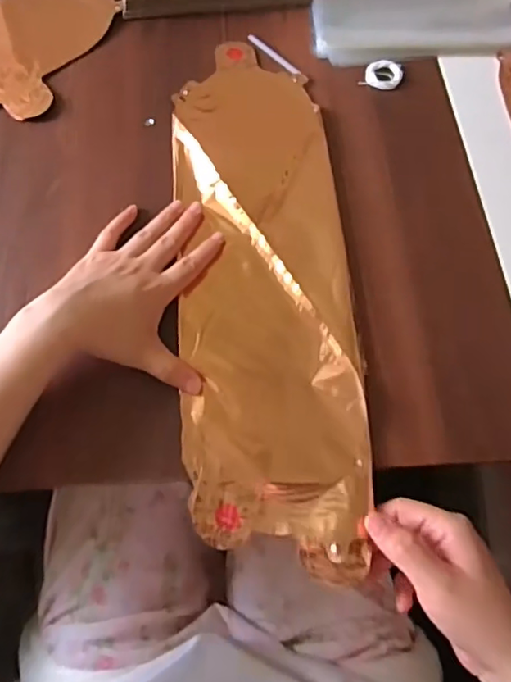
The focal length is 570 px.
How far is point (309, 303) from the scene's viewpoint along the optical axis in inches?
17.33

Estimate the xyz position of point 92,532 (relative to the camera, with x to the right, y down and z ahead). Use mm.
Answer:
(-143, 156, 528)

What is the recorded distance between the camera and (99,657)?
0.517m

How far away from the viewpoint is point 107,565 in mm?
526

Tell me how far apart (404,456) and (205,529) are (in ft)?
0.476

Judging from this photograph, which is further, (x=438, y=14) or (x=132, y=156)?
(x=438, y=14)

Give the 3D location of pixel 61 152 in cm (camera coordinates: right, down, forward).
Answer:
(-17.6, -17.2, 47.7)

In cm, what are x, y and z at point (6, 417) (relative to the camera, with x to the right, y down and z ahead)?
(-16.0, 4.4, 37.0)

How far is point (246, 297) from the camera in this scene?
1.450 ft

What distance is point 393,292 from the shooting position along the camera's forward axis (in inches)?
17.76

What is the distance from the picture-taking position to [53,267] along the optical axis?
0.446 m

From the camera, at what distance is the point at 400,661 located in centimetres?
54.7

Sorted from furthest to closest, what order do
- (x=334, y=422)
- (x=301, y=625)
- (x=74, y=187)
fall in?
(x=301, y=625) > (x=74, y=187) > (x=334, y=422)

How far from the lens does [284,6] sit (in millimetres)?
529

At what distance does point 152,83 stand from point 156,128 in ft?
0.183

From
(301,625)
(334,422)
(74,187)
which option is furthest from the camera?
(301,625)

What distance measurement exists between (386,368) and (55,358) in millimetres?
236

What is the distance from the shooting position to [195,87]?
0.499m

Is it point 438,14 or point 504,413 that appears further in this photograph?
point 438,14

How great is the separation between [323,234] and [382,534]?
215 mm

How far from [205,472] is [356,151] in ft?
0.954

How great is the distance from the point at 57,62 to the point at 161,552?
0.463 metres

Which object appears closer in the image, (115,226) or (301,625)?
(115,226)
